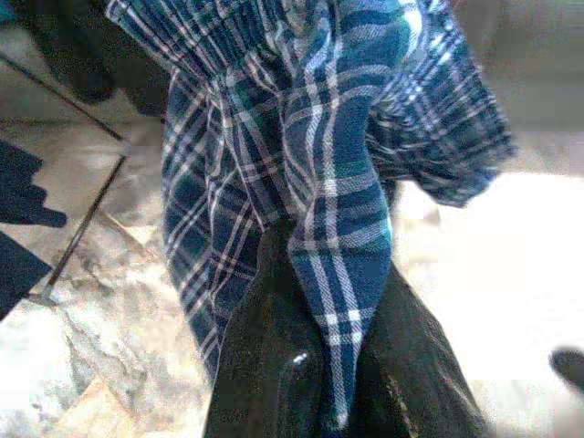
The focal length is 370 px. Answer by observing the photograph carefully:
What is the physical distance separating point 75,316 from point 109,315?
113 mm

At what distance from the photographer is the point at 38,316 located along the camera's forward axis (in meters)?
1.02

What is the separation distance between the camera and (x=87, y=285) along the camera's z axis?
1024 mm

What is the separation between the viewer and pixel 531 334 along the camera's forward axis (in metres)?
0.70

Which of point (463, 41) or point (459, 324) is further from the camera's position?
point (459, 324)

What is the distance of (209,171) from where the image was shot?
0.13 m

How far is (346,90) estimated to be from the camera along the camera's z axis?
66mm

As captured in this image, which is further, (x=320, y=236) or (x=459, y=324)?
(x=459, y=324)

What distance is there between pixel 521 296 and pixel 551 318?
0.201 ft

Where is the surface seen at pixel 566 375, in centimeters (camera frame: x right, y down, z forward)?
(47.6, 27.7, 65.0)

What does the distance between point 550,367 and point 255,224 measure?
0.78 meters

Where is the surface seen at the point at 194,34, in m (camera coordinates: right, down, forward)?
(-0.025, -0.047, 0.093)

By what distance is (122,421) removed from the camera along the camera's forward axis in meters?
0.81

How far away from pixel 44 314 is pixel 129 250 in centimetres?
28.9

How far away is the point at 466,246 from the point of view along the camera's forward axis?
2.677 ft

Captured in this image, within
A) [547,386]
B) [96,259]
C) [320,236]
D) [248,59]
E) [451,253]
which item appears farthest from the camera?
[96,259]

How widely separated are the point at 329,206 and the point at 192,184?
103mm

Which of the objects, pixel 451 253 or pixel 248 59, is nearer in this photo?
pixel 248 59

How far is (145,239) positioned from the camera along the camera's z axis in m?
1.04

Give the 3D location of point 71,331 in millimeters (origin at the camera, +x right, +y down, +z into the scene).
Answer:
(-587, 297, 965)

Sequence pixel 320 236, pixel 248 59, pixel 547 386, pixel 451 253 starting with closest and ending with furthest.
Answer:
pixel 320 236 < pixel 248 59 < pixel 547 386 < pixel 451 253

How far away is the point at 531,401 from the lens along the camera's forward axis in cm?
64.5

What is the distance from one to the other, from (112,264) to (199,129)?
1.02 metres
